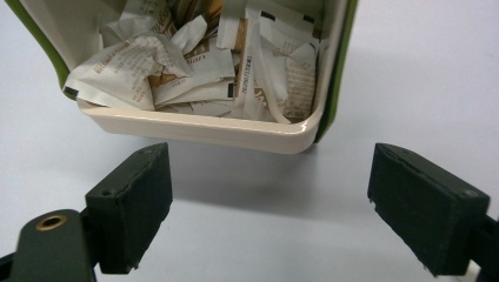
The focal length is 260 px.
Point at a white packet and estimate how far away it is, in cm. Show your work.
Position in the image: (110, 79)
Edges: (94, 102), (175, 46)
Size in pixels = √((175 − 94)² + (102 − 46)²) = 98 px
Real size ≈ 5.5 cm
Depth = focal length × real size ÷ size in pixels = 260 × 5.5 ÷ 98 = 14.6 cm
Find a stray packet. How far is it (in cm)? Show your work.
Position in the image: (146, 14)
Edges: (105, 25), (171, 16)
Size in pixels = √((171 − 105)² + (25 − 16)²) = 67 px
Real size ≈ 4.4 cm
Depth = focal length × real size ÷ size in pixels = 260 × 4.4 ÷ 67 = 17.1 cm
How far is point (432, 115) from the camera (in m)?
0.18
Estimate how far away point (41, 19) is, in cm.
11.4
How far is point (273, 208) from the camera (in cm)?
16.0
